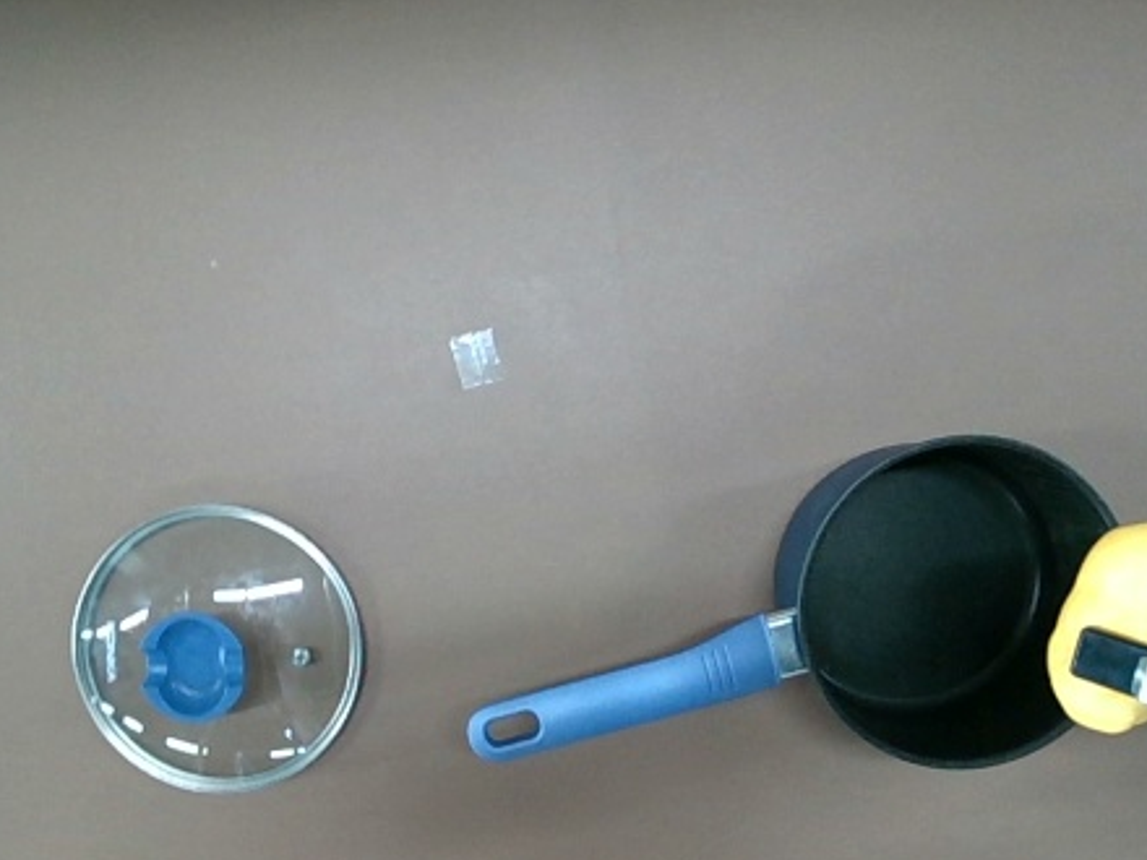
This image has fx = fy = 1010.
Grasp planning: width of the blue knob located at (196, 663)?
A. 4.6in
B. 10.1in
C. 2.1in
C
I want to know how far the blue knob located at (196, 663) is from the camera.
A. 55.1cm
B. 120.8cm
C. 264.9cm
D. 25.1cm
A
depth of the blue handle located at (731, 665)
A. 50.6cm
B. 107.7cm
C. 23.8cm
A
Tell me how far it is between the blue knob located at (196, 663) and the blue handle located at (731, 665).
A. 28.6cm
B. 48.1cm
A
